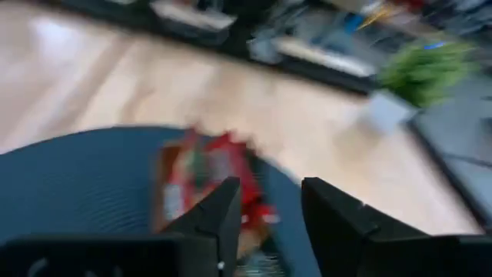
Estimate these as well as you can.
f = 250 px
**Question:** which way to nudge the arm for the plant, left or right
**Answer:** With the gripper as reference, the plant sits to the right.

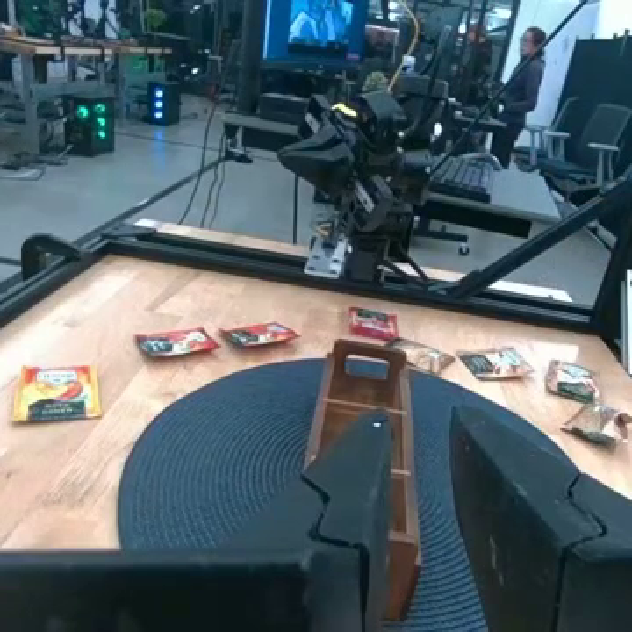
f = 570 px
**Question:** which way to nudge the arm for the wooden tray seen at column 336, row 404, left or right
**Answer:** With the gripper as reference, the wooden tray sits to the left.

